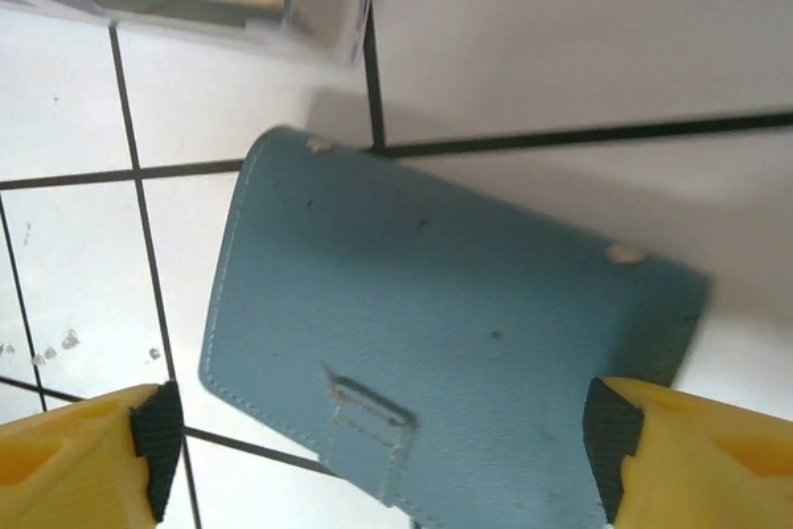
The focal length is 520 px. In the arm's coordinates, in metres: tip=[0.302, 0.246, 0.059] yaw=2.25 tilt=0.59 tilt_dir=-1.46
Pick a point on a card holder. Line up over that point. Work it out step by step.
Card holder: pixel (450, 332)
Going straight down, the gripper lands at: (433, 360)
Gap right in the picture ≈ 0.004 m
Gap up in the picture ≈ 0.007 m
Picture right, in the arm's axes = (cos(yaw), sin(yaw)) = (cos(2.25), sin(2.25)) = (-0.628, 0.778)
Picture up, in the arm's axes = (-sin(yaw), cos(yaw)) = (-0.778, -0.628)
Move = gap right × picture right + gap up × picture up = 0.004 × (-0.628, 0.778) + 0.007 × (-0.778, -0.628) = (-0.008, -0.001) m
New position = tip + move = (0.302, 0.246) + (-0.008, -0.001) = (0.294, 0.245) m
Distance to move = √((-0.008)² + (-0.001)²) = 0.008 m
Lined up already (within 0.02 m)? 0.008 < 0.02, so yes
